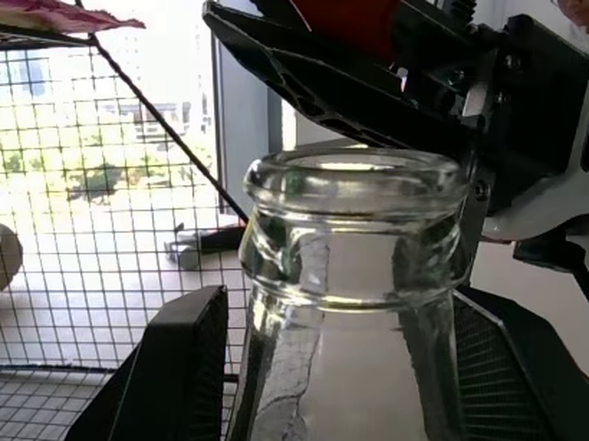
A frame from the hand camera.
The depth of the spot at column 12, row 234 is 508 mm.
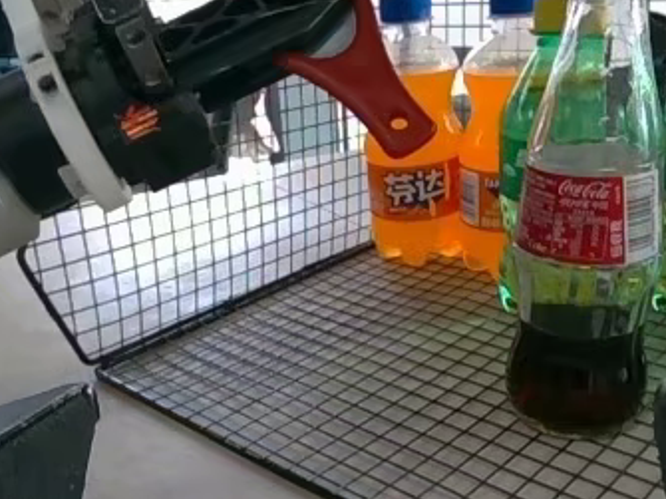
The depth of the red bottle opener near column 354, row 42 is 285 mm.
